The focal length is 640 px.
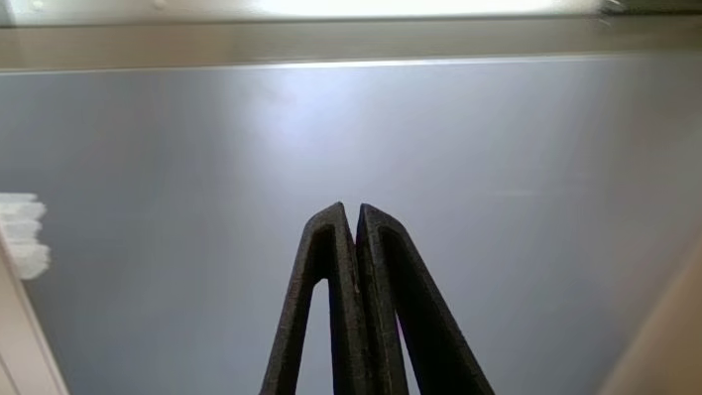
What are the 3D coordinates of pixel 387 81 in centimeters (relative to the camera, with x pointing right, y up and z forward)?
(2.3, 8.0, 45.9)

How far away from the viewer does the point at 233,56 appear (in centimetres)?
43.8

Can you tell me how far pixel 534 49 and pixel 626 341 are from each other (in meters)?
0.41

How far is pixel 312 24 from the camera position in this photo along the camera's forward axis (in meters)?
0.48

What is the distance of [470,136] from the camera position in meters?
0.50

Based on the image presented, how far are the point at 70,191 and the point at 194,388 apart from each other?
280 millimetres

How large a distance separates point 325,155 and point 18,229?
0.804 ft

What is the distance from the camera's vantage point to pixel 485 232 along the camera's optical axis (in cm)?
57.6

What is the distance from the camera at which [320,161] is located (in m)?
0.49

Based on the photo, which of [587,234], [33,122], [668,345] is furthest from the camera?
[668,345]

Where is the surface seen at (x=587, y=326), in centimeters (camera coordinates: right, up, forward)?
(24.7, -13.6, 69.5)

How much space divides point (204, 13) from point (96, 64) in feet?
0.30

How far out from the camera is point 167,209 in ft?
1.63

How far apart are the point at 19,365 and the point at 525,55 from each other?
64.4cm

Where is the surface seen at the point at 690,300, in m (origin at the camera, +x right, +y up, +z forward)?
(0.423, -0.130, 0.840)

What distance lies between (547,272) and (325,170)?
25.9cm

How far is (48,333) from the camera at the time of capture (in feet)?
1.86

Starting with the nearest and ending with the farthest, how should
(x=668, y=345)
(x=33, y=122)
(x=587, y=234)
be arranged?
(x=33, y=122), (x=587, y=234), (x=668, y=345)

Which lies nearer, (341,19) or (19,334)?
(341,19)

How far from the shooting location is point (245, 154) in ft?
1.56

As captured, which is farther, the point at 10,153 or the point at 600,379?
the point at 600,379

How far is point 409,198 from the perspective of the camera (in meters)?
0.53
